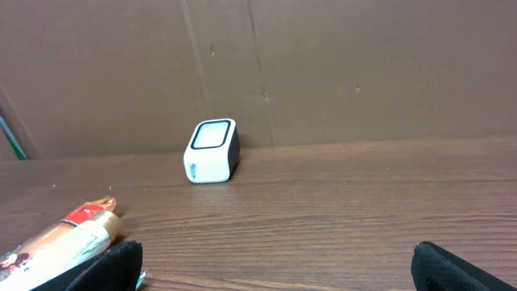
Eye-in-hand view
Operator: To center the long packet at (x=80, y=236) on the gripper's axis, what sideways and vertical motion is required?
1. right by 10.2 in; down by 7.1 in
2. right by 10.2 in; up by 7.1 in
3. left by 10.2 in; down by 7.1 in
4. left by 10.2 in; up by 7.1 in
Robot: 3
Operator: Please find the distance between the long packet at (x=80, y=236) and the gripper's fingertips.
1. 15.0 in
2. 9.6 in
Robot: 1
